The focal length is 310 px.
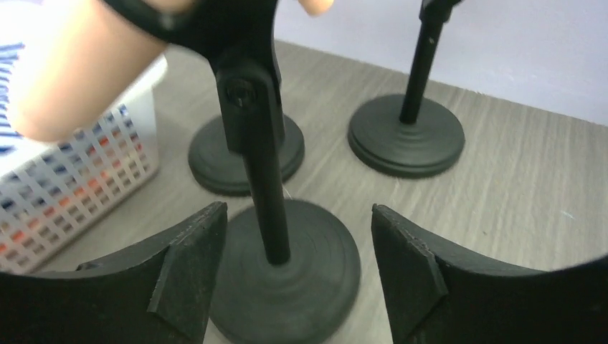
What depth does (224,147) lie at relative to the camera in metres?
0.284

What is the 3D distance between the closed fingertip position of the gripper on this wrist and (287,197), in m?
0.115

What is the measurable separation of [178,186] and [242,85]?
0.203m

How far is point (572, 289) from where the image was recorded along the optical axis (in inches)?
1.70

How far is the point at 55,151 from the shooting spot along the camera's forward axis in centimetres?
18.3

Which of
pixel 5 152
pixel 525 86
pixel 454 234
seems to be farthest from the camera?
pixel 525 86

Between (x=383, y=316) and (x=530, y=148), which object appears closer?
(x=383, y=316)

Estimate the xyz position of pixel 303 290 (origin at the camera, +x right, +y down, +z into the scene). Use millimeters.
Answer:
(0, 73, 193)

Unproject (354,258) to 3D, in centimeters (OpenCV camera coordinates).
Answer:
(3.4, 5.7, 21.0)

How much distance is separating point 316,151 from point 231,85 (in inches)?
7.97

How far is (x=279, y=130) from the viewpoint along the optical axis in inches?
4.81

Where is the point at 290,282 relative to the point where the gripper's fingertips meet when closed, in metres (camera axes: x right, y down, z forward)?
(-0.006, 0.050, 0.046)

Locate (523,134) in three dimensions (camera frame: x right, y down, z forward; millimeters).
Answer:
(217, -39, 303)

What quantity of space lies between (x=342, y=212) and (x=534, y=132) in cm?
21.6

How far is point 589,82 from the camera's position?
0.318 meters

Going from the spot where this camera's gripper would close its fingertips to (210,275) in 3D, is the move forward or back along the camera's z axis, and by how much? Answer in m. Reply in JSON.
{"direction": "back", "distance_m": 0.026}

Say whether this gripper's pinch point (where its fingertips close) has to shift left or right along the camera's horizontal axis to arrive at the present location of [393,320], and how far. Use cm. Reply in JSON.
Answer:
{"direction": "right", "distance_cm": 3.6}

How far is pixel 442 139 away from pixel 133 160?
267 mm

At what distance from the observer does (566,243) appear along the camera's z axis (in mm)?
224

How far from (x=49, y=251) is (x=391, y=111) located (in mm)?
310

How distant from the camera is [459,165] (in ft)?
0.916

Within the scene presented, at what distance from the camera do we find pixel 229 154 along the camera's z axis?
0.278 metres

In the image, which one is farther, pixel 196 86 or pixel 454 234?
pixel 196 86

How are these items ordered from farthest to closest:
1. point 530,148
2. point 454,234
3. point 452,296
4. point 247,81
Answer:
point 530,148
point 454,234
point 247,81
point 452,296

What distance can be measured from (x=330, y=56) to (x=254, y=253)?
310 mm

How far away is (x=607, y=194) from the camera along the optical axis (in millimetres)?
251

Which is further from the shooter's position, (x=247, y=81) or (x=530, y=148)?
(x=530, y=148)
